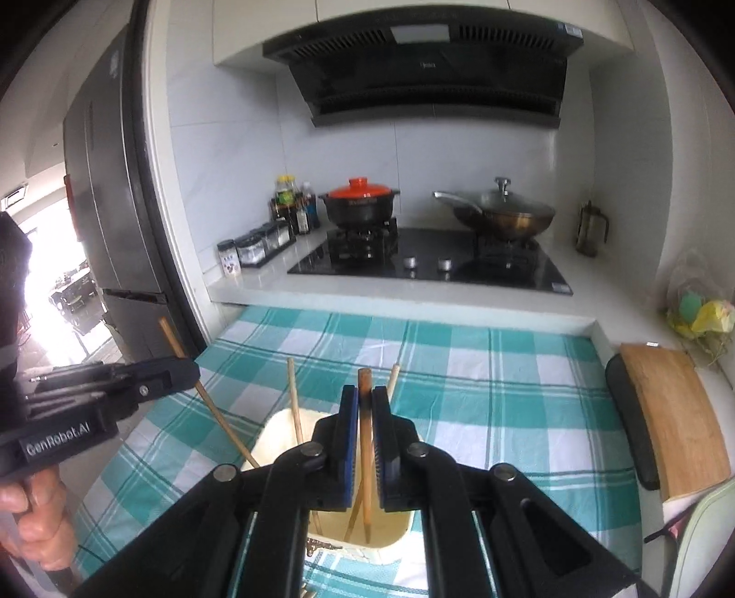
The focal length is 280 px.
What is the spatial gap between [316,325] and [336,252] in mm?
294

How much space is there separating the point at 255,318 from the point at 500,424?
1.954 feet

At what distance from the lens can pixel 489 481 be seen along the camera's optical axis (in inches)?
2.57

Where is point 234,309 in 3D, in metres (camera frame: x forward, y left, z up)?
(0.800, 0.392, 0.027)

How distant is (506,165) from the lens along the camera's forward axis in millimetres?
823

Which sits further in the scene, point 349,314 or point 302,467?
point 349,314

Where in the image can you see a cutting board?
[675, 414]

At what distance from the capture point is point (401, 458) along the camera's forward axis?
78 millimetres

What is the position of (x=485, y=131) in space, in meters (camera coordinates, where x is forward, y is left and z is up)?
(0.781, -0.440, 0.668)

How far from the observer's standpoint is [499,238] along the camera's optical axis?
66.3cm

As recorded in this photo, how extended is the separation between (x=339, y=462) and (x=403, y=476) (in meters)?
0.019

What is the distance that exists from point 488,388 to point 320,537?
0.364 metres

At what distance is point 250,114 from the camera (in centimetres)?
78.0

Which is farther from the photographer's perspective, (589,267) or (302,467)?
(589,267)

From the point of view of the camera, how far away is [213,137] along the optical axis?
66.0 cm

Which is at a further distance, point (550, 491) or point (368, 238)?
point (368, 238)

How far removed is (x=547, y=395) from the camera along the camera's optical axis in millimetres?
395

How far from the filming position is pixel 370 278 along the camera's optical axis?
0.692 meters
